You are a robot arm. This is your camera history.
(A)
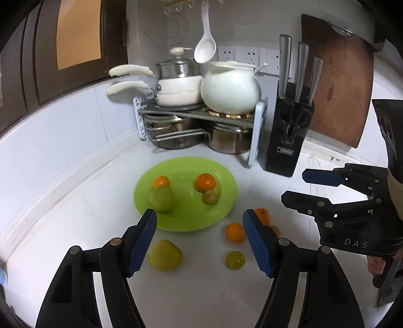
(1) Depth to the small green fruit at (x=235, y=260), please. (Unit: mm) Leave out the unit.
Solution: 195
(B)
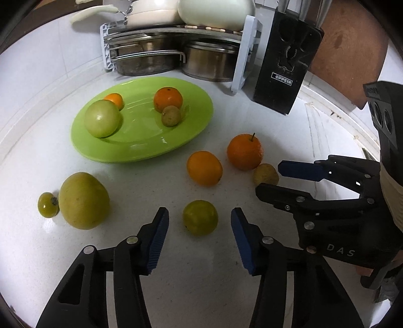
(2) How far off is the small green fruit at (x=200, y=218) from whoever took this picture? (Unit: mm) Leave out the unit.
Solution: 116
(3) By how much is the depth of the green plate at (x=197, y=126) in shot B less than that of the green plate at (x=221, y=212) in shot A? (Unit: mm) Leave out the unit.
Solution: 89
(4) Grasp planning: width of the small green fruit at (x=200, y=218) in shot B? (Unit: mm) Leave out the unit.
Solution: 28
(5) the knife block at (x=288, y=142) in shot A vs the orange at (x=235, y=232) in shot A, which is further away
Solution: knife block
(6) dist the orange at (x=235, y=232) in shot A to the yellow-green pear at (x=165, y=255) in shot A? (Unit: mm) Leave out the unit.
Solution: 114
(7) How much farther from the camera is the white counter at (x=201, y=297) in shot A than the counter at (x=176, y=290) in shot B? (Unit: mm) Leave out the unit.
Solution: 69
